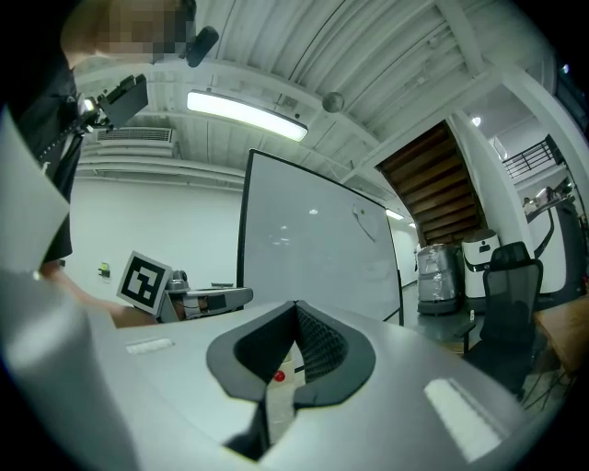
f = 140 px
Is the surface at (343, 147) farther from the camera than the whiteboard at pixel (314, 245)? yes
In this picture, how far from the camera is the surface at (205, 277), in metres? 1.638 m
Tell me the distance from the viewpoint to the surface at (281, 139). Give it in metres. 1.405 m
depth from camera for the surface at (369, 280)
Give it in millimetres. 759 mm
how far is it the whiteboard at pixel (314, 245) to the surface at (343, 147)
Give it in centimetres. 185.8 cm
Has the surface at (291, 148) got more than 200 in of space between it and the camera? no
